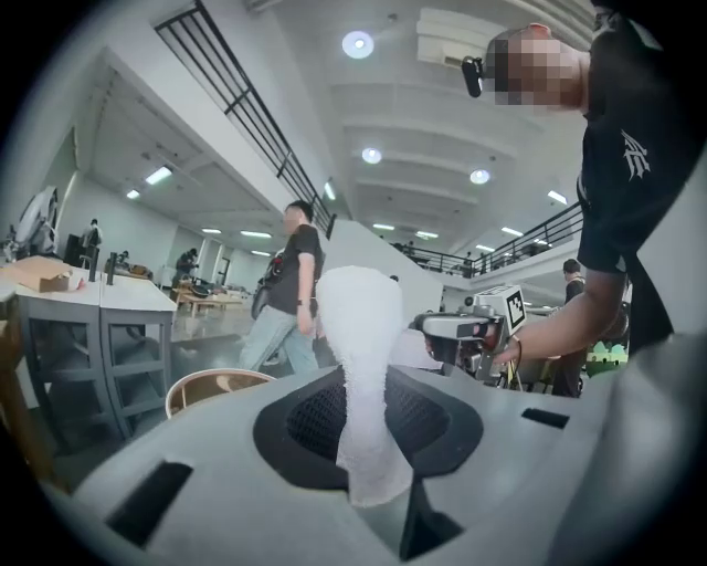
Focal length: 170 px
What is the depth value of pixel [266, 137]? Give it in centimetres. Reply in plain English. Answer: That's 226 cm.
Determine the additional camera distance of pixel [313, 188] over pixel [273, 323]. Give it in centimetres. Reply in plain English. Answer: It's 321 cm farther away.
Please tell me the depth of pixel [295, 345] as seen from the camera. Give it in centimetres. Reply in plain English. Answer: It's 126 cm away.
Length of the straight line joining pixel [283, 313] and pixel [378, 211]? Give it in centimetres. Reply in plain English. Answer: ~862 cm
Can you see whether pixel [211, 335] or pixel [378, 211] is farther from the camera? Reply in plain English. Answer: My answer is pixel [378, 211].
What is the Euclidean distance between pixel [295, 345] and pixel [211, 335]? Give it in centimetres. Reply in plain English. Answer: I get 238 cm.
